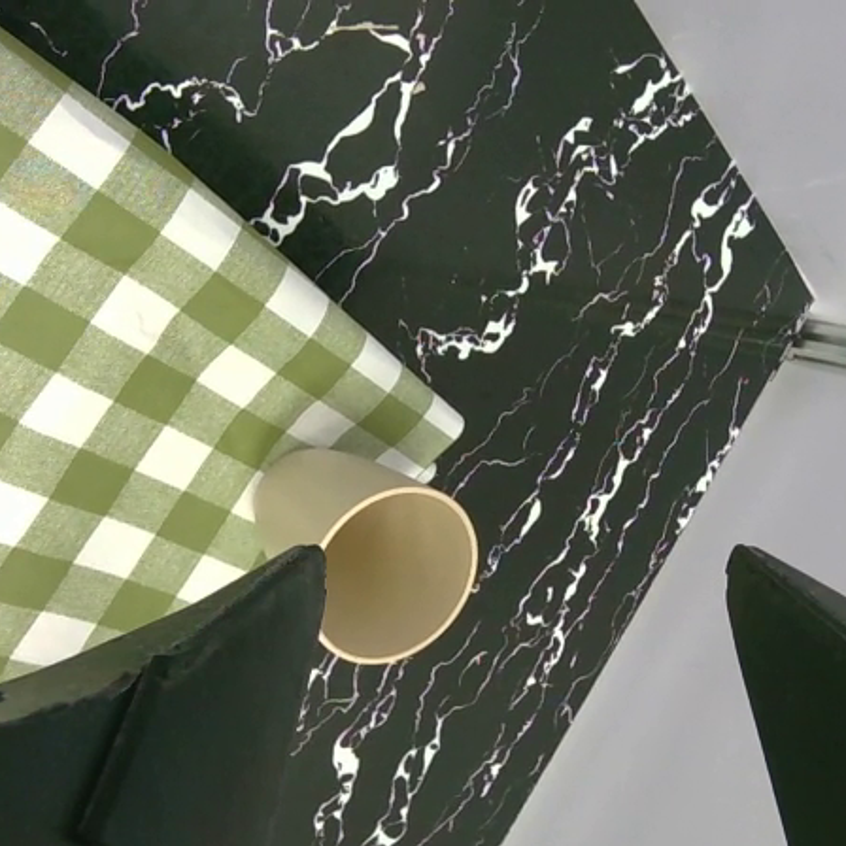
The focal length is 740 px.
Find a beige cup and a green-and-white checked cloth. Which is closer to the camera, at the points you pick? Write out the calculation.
Beige cup: pixel (399, 542), depth ≈ 35.2 cm
Green-and-white checked cloth: pixel (127, 354), depth ≈ 30.8 cm
Compare the depths: 30.8 < 35.2
Closer to the camera: green-and-white checked cloth
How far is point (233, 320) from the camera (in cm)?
32.2
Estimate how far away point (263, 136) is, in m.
0.33
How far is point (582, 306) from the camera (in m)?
0.47
